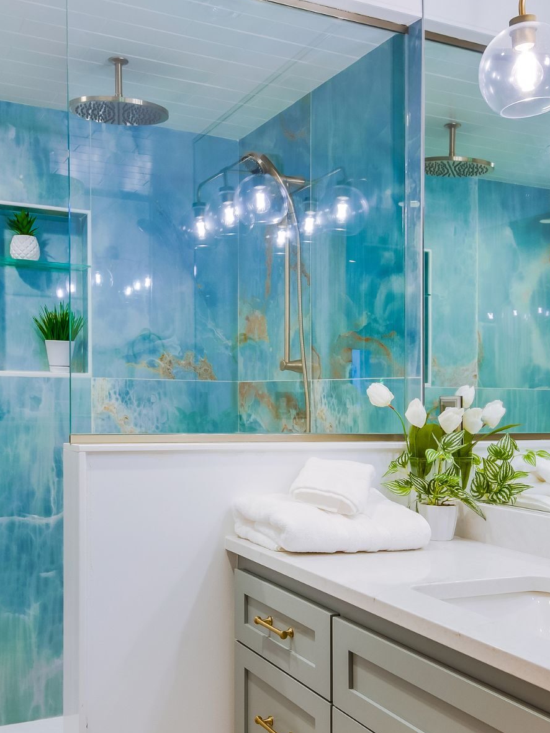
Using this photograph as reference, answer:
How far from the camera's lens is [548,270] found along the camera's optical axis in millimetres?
2017

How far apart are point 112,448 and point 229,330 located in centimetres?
48

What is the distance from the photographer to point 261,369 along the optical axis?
231cm

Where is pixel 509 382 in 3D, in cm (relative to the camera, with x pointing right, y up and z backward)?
(59, -5, -214)

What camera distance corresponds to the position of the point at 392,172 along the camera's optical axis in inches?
98.3

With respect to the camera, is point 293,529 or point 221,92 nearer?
point 293,529

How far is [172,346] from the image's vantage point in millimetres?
2197

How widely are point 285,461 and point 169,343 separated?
0.43m

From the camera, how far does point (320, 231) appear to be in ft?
7.99

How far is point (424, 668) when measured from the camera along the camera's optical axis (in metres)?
1.31

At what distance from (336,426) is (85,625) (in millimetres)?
862

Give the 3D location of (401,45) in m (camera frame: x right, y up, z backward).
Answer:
(0.36, 0.91, -2.51)

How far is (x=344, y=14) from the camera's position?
242cm

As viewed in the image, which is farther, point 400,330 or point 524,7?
point 400,330

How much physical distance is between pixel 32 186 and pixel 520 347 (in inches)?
77.1

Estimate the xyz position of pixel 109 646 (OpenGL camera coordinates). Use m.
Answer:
(-0.40, -0.68, -2.00)

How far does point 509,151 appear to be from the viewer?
212 cm

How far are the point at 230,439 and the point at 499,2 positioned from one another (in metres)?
1.26

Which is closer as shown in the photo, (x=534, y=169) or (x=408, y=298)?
(x=534, y=169)

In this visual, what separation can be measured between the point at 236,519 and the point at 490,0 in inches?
56.5

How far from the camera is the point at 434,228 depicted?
2361 millimetres
